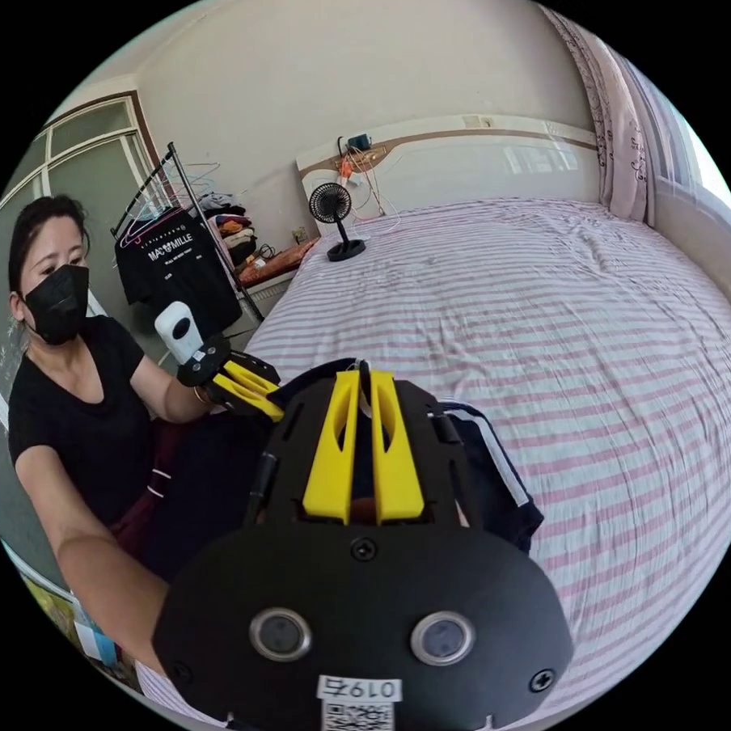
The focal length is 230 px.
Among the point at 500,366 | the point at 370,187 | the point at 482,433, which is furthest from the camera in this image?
the point at 370,187

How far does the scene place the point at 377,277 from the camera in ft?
2.780

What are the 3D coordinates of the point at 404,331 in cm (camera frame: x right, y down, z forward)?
(10.0, -8.6, 56.9)

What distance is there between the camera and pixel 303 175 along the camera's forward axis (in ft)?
4.480

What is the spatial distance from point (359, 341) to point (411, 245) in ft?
2.258

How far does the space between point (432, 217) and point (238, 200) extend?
67.92 inches

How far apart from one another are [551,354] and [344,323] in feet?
1.837

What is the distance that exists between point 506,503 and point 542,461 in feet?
0.321

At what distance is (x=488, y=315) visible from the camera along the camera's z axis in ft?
1.709

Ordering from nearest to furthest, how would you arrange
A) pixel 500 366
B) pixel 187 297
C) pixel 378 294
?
1. pixel 500 366
2. pixel 378 294
3. pixel 187 297

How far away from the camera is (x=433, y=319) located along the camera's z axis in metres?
0.573

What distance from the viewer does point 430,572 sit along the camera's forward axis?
38 mm

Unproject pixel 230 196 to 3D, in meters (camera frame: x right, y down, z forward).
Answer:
(-1.192, -1.510, 1.483)

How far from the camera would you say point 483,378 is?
403 millimetres

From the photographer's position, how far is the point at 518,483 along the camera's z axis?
0.747 feet

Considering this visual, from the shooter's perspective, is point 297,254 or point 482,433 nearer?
point 482,433

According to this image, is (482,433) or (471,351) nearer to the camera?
(482,433)

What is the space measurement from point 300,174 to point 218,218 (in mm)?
743

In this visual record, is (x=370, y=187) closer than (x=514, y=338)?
No

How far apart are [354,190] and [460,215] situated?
2.517 ft

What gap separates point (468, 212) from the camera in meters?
1.182

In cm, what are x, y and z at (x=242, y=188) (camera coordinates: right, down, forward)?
(-110.7, -160.2, 150.6)

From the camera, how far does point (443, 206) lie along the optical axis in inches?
54.13
